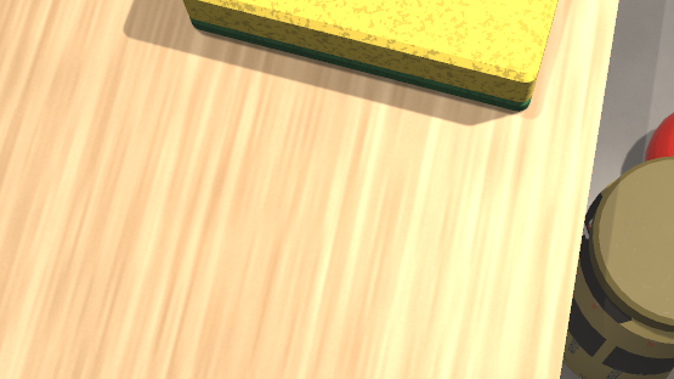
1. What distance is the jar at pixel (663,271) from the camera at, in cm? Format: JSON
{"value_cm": 44.9}
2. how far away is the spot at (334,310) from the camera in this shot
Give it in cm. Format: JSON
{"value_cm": 33.4}
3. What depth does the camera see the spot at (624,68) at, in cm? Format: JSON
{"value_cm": 63.5}
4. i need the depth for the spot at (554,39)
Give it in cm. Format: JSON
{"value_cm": 35.6}
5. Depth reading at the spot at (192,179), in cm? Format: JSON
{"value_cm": 34.9}
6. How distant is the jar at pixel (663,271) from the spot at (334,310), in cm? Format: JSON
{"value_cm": 16.9}
